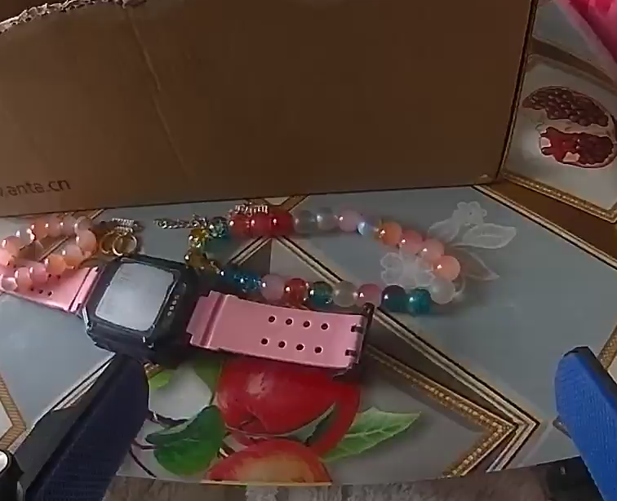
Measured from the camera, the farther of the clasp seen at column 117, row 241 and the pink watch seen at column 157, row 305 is the clasp.
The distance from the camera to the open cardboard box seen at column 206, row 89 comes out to 181 millimetres.
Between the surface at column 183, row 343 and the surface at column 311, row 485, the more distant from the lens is the surface at column 183, row 343.
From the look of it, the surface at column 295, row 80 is 176 millimetres from the camera.
